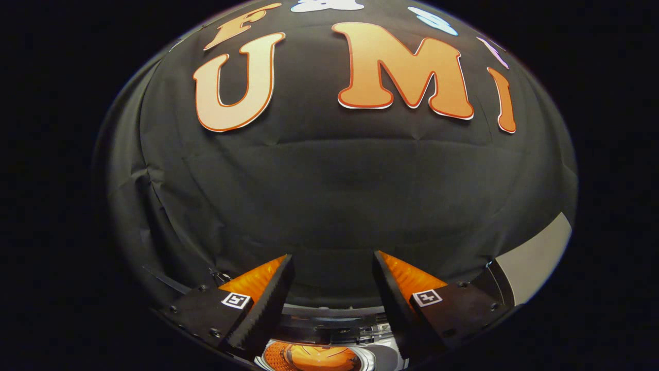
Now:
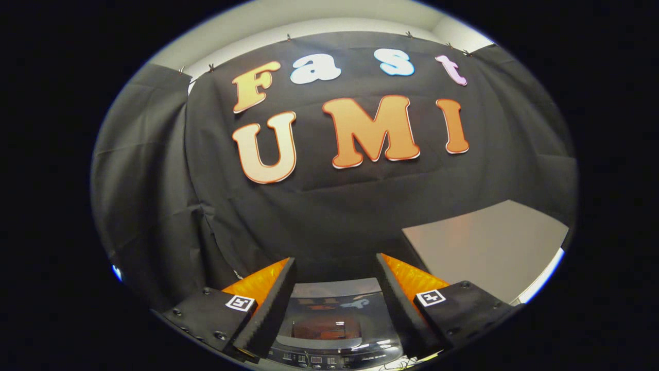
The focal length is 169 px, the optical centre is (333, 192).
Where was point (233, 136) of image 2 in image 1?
[194, 75]
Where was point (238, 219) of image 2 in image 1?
[193, 186]
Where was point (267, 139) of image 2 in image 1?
[235, 70]
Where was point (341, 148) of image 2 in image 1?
[357, 78]
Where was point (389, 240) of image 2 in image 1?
[403, 234]
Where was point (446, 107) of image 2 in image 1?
[497, 78]
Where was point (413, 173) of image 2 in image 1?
[460, 141]
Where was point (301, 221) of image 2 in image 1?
[274, 195]
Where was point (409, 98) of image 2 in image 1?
[459, 51]
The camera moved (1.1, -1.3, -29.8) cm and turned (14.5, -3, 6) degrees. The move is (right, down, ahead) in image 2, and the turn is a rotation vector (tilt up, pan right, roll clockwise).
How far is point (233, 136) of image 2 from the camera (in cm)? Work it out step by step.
Same point in image 1: (194, 75)
Lens distortion: too large to triangulate
Estimated depth ≈ 65.7 cm
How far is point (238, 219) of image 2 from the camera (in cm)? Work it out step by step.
Same point in image 1: (193, 186)
Lens distortion: too large to triangulate
Estimated depth ≈ 77.7 cm
